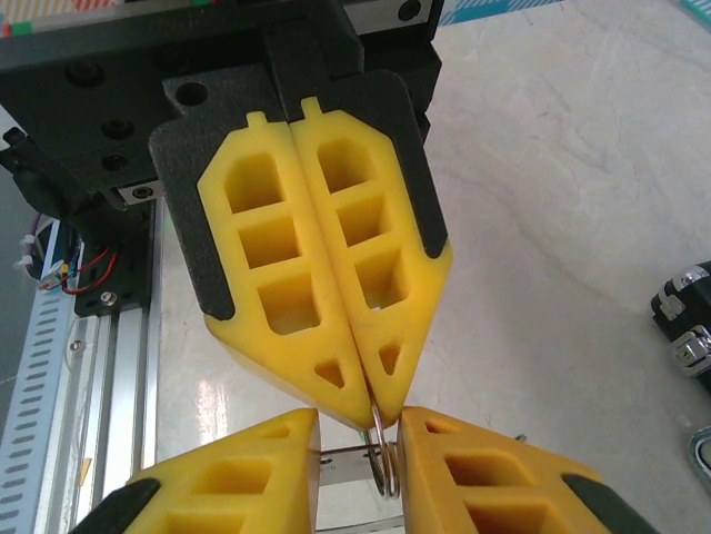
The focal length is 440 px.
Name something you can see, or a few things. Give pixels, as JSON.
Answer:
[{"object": "keyring", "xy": [386, 439]}]

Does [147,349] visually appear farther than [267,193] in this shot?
Yes

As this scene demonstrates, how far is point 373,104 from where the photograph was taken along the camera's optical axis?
0.087m

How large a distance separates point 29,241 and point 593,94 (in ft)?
2.158

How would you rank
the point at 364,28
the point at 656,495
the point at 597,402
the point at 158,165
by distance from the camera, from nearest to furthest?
1. the point at 158,165
2. the point at 364,28
3. the point at 656,495
4. the point at 597,402

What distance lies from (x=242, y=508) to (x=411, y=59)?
0.376 feet

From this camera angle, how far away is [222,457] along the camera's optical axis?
0.071 metres

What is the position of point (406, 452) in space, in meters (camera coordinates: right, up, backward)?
(0.010, -0.032, -0.075)

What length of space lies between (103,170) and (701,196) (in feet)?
1.668

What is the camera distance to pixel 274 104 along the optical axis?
85 millimetres

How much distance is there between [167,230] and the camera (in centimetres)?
46.1

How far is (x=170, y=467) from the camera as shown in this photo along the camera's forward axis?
68mm

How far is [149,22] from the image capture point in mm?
84

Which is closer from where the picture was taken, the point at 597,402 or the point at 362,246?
the point at 362,246

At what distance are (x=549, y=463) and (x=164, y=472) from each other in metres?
0.059

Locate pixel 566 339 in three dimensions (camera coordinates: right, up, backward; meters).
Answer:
(0.176, -0.058, -0.354)

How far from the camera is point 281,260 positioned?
0.295ft

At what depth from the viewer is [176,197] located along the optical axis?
0.259 ft
